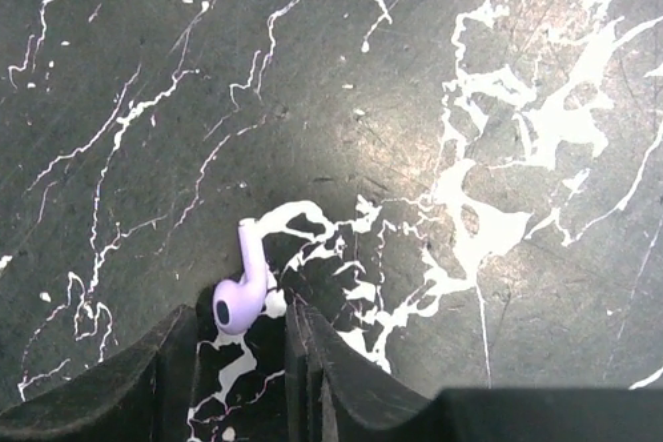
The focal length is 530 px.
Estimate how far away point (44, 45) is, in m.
0.16
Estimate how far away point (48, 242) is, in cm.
16.5
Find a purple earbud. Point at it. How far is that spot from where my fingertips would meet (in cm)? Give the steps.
Where the fingertips would meet: at (239, 314), depth ≈ 14.9 cm
Purple earbud: at (238, 300), depth ≈ 14.3 cm
Ahead = object depth − fingertip depth = 14.3 − 14.9 = -0.6 cm
Right of the fingertips ≈ 0.0 cm
Down from the fingertips ≈ -0.4 cm
Total distance = √(ahead² + right² + down²) = √((-0.6)² + 0.0² + (-0.4)²) = 0.7 cm
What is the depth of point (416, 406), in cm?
7.6
